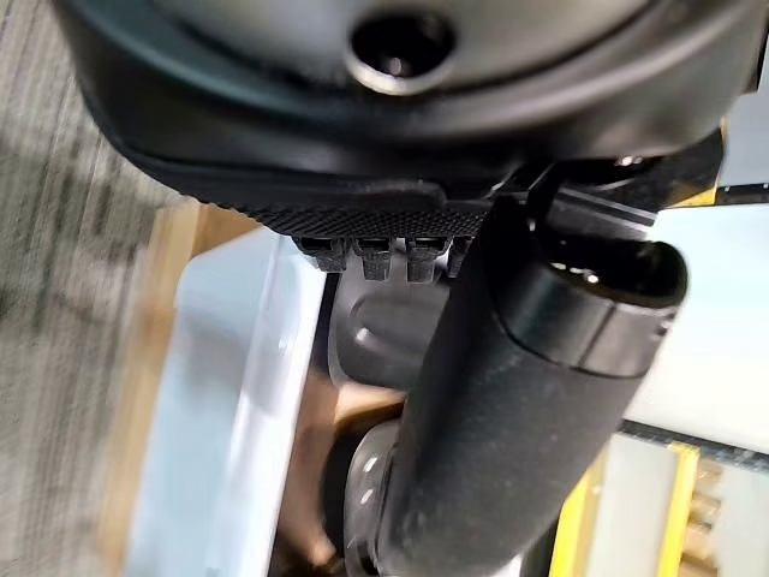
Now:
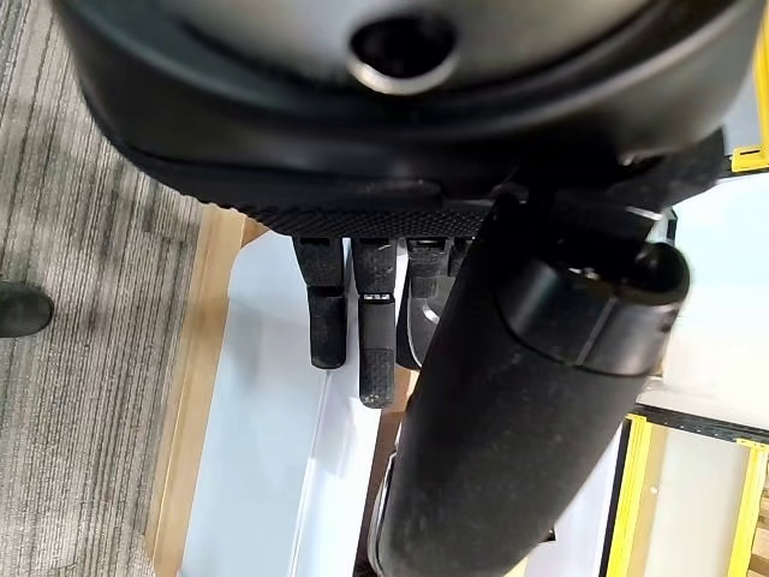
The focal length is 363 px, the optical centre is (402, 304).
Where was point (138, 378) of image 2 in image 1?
[84, 379]
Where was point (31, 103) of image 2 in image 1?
out of view
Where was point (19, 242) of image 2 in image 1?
out of view
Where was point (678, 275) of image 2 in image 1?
on the gripper
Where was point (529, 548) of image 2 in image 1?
on the gripper
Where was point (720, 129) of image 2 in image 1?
on the gripper
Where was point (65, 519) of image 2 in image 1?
[8, 517]
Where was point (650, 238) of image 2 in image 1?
on the gripper
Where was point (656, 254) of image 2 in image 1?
on the gripper
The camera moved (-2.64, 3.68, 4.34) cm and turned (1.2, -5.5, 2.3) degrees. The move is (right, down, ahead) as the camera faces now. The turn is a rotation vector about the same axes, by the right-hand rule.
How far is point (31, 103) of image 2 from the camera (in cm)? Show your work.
In image 1: out of view, so can't triangulate
Estimated depth: about 49.2 cm
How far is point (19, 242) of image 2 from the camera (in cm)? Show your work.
In image 1: out of view, so can't triangulate
Estimated depth: about 49.6 cm
